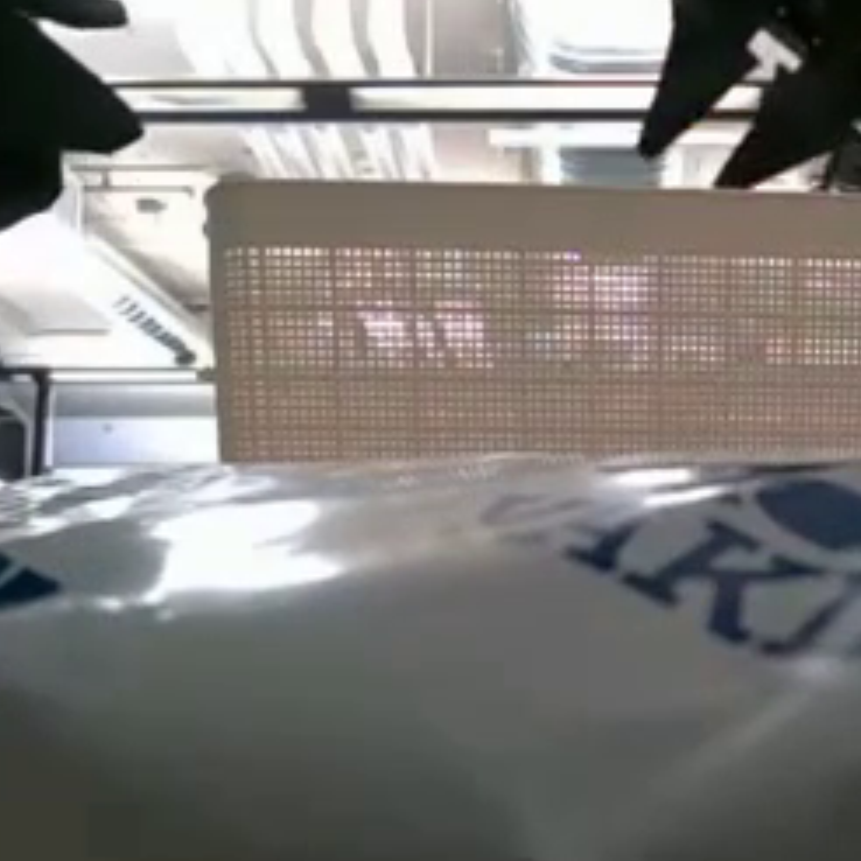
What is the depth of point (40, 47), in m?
0.26
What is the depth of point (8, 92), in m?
0.24
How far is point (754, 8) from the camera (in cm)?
48.4
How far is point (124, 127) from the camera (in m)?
0.24
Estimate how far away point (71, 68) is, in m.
0.25
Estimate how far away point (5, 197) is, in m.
0.33
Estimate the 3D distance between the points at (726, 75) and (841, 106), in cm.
9.1
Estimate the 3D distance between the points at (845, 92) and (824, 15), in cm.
7.3
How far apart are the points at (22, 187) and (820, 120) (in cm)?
38.3
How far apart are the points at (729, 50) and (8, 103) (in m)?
0.34
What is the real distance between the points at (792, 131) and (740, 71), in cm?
7.6
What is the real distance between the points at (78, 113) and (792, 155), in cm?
40.7
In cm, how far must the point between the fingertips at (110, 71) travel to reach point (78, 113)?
1.4
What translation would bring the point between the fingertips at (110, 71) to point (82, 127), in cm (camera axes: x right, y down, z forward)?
-0.9, 0.9, 0.7
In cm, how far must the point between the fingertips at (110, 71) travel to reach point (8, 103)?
2.6
